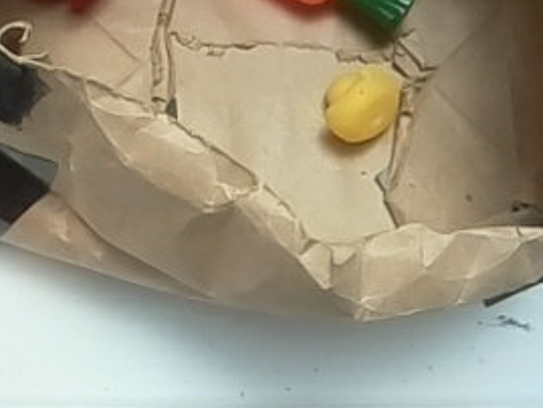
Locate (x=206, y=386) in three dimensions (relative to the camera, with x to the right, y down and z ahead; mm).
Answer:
(-26, 79, 283)

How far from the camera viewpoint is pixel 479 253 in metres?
0.204

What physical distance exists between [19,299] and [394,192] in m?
0.175

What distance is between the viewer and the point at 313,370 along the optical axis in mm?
290

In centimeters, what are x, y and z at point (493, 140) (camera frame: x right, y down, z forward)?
(9.9, -2.8, 32.1)

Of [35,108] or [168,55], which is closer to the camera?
[35,108]

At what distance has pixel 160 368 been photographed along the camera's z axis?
0.283m

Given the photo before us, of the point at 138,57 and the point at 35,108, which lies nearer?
the point at 35,108

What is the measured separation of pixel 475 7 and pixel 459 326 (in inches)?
5.78

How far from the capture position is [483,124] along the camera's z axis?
32.3 cm

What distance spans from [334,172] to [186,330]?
97 millimetres

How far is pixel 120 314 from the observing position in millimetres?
286

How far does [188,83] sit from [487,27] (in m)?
0.140

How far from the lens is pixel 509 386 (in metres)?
0.297

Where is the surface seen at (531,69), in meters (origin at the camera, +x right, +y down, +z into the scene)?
(0.117, -0.060, 0.326)

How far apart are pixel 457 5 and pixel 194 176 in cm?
19.8

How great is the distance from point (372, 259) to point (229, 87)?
0.143 meters

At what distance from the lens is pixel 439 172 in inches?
12.44

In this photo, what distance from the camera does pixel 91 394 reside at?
27.8 cm

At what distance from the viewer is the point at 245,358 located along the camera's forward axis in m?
0.288
